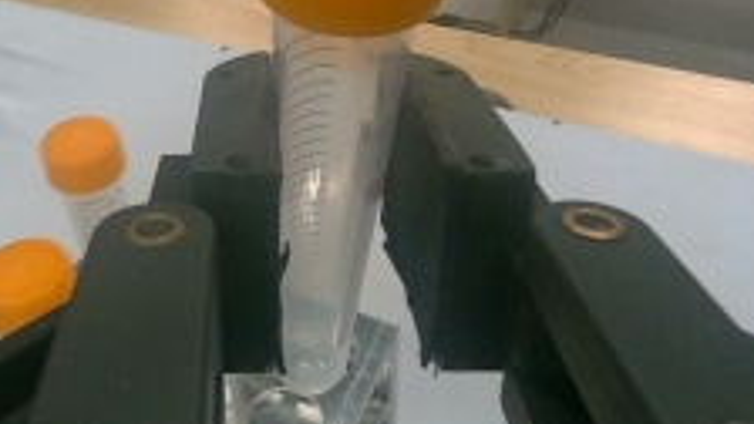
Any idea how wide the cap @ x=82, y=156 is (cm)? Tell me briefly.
2.1 centimeters wide.
